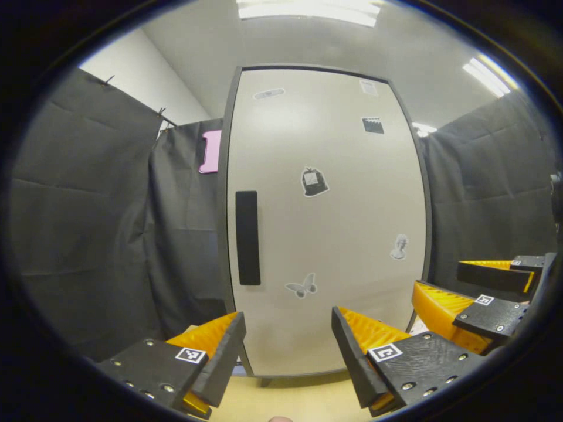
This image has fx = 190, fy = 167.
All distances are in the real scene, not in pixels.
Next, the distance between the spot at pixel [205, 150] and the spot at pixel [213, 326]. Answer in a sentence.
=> They're about 117.8 cm apart.
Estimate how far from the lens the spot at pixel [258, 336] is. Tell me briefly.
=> 27.0 cm or so.
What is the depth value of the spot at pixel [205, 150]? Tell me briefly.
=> Looks like 106.7 cm.
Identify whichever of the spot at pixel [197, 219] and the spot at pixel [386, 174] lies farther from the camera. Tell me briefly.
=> Probably the spot at pixel [197, 219].
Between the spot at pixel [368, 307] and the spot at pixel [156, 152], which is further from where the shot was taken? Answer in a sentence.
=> The spot at pixel [156, 152] sits farther back.
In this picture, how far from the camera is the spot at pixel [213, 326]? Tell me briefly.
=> Roughly 10.7 cm from the viewpoint.
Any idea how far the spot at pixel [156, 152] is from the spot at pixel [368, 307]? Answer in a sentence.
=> It's about 138.2 cm.
